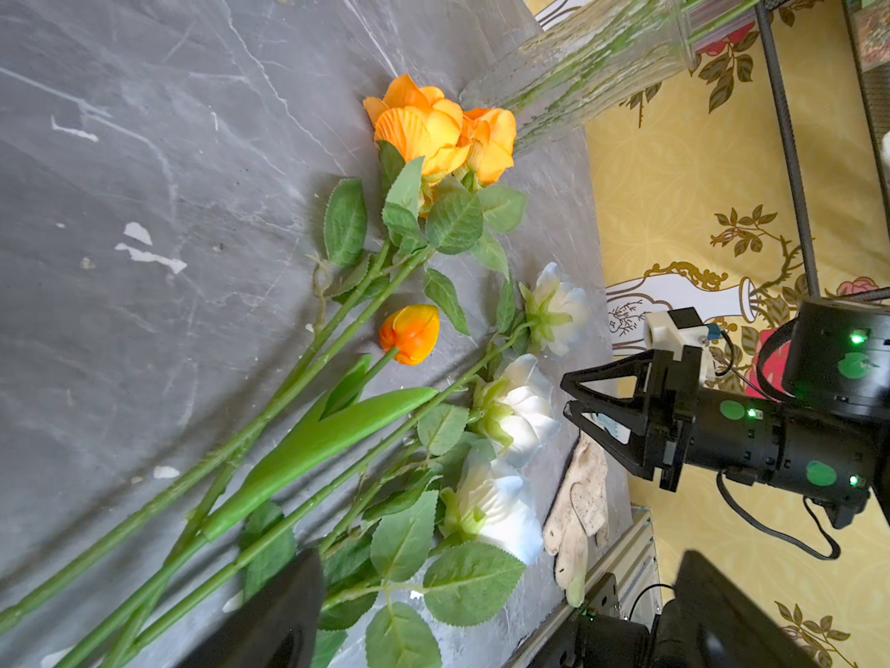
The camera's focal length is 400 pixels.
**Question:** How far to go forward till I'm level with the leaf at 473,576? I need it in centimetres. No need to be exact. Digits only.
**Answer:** 9

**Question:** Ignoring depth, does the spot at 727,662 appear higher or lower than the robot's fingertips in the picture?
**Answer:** Lower.

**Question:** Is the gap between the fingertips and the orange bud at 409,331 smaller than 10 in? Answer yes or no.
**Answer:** Yes.

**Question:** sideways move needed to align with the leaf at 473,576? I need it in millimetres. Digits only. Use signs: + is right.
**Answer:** -12

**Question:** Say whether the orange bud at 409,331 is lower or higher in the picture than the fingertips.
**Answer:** Higher.

